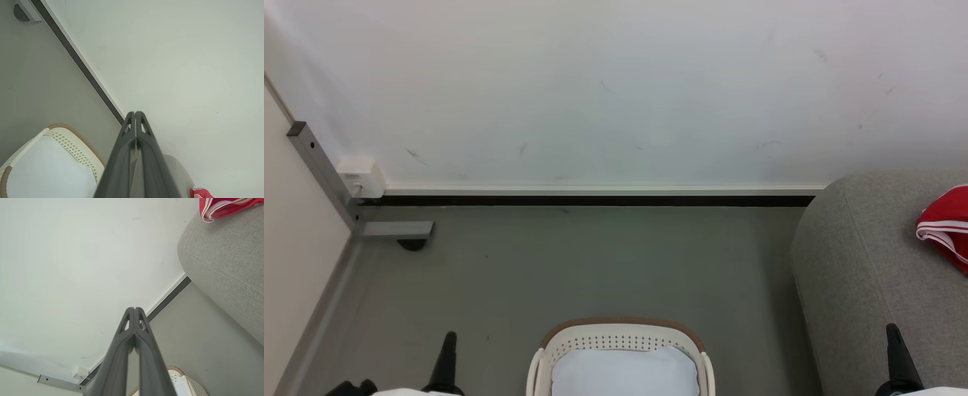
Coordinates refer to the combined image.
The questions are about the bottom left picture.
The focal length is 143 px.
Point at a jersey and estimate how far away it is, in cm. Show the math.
Location: (230, 199)
Edge pixels: (199, 204), (260, 204)
Apparent span = 260 - 199 = 61 px
Real span: about 9.7 cm
Depth = focal length * real span / apparent span = 143 * 9.7 / 61 = 22.7 cm
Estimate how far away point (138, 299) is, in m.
0.81
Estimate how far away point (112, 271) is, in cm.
70.6
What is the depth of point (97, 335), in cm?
91.4
